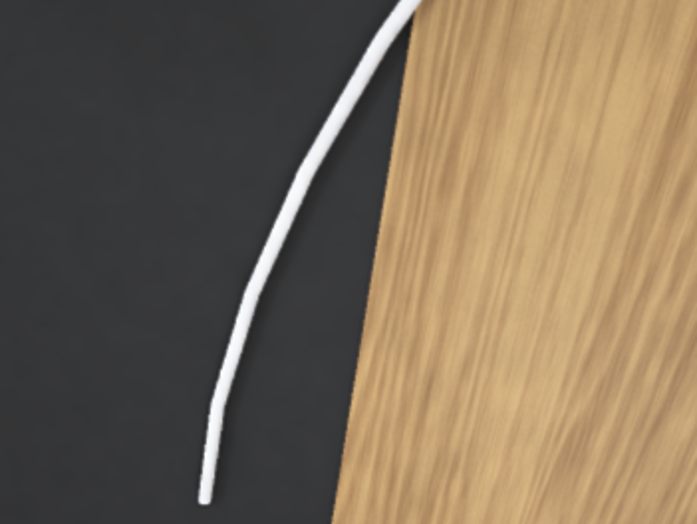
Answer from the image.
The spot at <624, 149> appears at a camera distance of 195 mm.
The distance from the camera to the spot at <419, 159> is 201 mm.
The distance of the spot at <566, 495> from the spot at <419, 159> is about 132 mm.
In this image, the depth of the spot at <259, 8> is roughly 193 mm.
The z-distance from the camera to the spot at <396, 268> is 212 mm.
